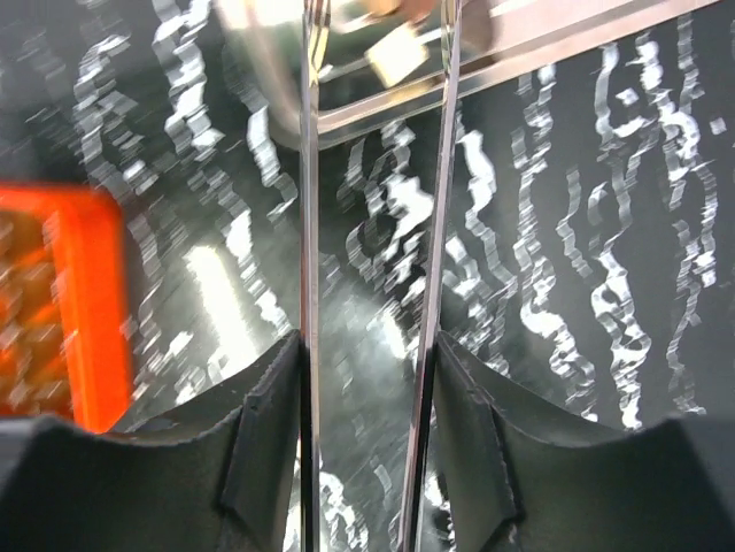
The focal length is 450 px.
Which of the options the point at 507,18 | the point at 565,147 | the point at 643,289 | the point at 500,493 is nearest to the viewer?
the point at 500,493

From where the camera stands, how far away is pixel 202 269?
33.1cm

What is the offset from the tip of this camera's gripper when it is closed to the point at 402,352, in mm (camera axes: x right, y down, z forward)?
(25, 36, 203)

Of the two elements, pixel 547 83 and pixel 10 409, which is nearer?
pixel 547 83

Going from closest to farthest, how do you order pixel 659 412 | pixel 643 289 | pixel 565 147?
pixel 565 147 → pixel 643 289 → pixel 659 412

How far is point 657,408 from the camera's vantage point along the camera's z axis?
370 millimetres

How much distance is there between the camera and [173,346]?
0.35 metres

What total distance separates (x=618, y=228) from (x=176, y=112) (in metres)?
0.32

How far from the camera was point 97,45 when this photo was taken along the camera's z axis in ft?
0.95

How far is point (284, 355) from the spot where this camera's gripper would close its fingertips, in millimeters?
39

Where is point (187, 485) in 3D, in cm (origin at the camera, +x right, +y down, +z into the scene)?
(-2.2, 2.4, 5.3)

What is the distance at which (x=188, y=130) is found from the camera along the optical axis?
0.30 meters

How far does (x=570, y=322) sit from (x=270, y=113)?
269 millimetres

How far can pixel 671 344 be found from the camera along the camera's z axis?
13.95 inches

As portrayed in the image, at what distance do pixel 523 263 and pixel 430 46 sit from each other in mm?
164

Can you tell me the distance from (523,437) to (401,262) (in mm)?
272

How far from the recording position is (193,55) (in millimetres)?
292

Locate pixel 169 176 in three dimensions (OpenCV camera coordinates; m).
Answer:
(-0.141, -0.073, 0.312)

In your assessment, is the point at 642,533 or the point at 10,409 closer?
the point at 642,533

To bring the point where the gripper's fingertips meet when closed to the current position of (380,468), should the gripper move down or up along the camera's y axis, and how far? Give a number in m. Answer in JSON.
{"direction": "down", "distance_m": 0.140}

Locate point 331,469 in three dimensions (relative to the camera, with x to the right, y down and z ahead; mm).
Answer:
(-35, 160, 380)

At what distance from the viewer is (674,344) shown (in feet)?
1.16

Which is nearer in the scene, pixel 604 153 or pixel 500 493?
pixel 500 493

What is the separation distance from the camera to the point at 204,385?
356 millimetres

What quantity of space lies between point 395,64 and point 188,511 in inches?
11.58

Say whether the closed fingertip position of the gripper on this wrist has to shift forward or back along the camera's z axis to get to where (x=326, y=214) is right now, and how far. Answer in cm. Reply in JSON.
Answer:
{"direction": "forward", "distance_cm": 17.2}

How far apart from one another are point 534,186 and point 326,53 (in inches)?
6.63
